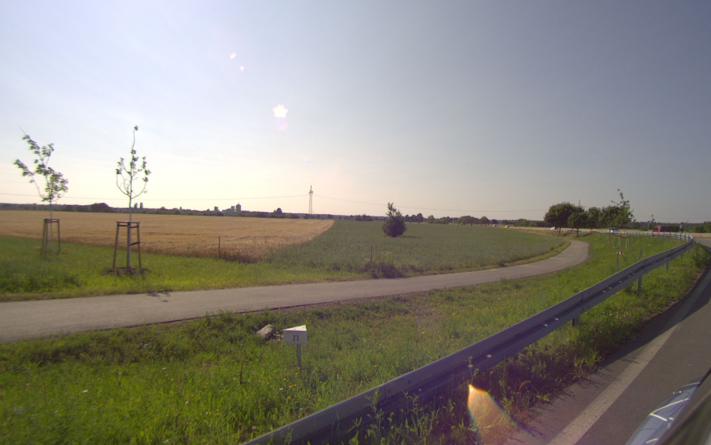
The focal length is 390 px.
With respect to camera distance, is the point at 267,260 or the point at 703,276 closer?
the point at 703,276

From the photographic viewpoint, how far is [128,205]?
1368 cm

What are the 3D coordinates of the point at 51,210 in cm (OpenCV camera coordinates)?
(-1577, -61, 2000)

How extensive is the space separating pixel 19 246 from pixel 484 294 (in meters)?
26.6

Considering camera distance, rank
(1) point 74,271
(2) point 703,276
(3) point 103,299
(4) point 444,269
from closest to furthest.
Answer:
(3) point 103,299 → (2) point 703,276 → (1) point 74,271 → (4) point 444,269

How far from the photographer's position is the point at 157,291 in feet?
32.6

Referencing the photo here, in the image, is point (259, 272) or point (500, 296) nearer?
point (500, 296)

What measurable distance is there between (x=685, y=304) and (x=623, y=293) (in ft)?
3.27

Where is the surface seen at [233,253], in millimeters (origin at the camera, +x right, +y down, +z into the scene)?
(-5984, 1480, 19109)

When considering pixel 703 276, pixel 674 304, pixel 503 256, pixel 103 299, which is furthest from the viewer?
pixel 503 256

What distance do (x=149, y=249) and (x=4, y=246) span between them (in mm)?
8008

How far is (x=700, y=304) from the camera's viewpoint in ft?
23.7

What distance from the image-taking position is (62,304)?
801 cm

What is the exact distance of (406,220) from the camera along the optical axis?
77.7 m

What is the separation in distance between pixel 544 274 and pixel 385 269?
9135mm

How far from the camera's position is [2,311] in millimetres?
7276

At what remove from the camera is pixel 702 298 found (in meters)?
7.89

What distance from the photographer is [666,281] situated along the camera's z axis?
353 inches

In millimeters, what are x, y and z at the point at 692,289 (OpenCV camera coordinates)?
(7614, 1453, 8935)

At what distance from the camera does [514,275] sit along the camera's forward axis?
776 inches

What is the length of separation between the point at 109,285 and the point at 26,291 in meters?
1.81

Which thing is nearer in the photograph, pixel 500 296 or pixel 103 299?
pixel 103 299

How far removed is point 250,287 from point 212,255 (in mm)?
8594
